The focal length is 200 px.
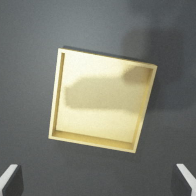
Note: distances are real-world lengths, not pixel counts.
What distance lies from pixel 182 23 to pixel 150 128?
0.440 ft

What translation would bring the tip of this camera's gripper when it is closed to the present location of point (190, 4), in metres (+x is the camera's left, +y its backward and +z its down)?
(-0.104, -0.083, -0.160)

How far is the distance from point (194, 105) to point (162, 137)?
0.058 metres

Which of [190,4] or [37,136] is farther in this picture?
[37,136]

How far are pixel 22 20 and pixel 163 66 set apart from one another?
17.6 cm

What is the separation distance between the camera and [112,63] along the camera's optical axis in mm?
240

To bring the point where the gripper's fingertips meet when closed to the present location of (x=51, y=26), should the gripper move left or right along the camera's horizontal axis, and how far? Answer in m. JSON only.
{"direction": "left", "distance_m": 0.054}

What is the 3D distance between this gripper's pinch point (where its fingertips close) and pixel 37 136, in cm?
16.0

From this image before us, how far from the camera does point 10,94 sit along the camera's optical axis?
25.9 cm

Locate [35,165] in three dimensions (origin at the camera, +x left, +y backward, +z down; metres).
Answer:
(0.090, -0.288, 0.098)

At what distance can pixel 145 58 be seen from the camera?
24.0 cm

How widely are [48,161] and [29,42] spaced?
164 mm

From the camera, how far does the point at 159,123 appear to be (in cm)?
26.3

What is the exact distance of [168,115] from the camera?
10.21 inches

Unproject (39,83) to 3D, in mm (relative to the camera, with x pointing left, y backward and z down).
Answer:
(74, -254, -18)

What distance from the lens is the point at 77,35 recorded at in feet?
0.773

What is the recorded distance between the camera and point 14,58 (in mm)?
246

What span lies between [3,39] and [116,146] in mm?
192

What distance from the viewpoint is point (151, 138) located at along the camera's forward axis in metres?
0.270

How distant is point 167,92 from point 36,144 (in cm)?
18.9

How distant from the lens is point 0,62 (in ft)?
0.814

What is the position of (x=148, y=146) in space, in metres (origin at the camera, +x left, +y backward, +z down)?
(-0.069, -0.273, 0.066)
